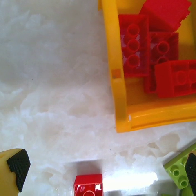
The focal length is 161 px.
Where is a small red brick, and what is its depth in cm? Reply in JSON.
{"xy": [87, 185], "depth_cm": 17.5}
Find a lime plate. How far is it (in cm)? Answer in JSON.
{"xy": [178, 162], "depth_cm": 18.9}
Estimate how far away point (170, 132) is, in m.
0.198
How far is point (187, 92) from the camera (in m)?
0.150
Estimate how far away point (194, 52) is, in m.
0.194
